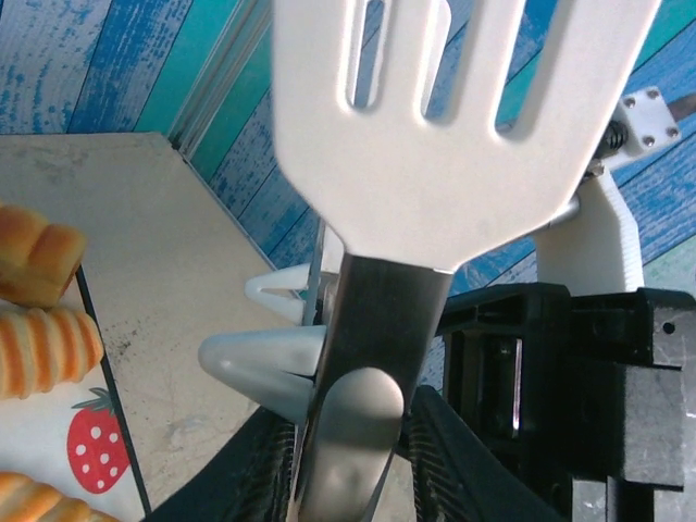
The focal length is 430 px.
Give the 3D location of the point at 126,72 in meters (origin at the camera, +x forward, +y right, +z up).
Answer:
(0.525, -0.279, 0.237)

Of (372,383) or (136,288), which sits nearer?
(372,383)

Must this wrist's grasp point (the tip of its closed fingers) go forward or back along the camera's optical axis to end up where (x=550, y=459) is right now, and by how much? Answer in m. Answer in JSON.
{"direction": "forward", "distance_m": 0.018}

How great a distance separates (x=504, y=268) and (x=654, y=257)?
0.153m

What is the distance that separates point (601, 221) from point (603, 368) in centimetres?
5.4

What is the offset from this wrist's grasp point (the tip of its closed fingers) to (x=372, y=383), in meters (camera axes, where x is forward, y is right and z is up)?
(-0.023, 0.003, 0.012)

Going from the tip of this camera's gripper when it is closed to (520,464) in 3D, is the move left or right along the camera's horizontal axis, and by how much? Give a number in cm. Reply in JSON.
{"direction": "right", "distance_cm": 4.7}

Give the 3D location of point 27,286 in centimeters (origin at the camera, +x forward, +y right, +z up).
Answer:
(33.9, -26.0, -2.0)

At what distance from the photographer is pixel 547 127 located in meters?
0.056

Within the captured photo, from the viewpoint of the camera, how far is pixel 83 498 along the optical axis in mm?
310

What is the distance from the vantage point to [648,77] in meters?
0.406

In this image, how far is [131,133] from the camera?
0.592m

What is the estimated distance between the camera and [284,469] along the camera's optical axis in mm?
82

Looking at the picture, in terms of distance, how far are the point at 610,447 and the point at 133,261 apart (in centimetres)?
47.6

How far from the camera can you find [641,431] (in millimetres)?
98

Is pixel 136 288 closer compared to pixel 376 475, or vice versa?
pixel 376 475

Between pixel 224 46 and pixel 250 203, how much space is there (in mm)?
227

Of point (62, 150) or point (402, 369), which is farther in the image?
point (62, 150)

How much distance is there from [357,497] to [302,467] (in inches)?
0.47

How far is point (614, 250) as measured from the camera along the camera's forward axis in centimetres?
13.3

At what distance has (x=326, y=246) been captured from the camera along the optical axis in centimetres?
14.4

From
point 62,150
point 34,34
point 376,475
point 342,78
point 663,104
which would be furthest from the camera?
point 62,150

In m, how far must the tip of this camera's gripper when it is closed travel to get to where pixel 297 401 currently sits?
0.018

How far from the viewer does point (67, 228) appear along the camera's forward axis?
34.6 cm

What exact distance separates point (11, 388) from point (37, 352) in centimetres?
2.8

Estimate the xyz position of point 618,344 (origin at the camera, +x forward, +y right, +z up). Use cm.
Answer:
(11.0, 7.0, -2.2)

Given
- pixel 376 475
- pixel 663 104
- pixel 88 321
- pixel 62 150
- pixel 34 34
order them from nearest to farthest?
pixel 376 475 < pixel 663 104 < pixel 88 321 < pixel 34 34 < pixel 62 150
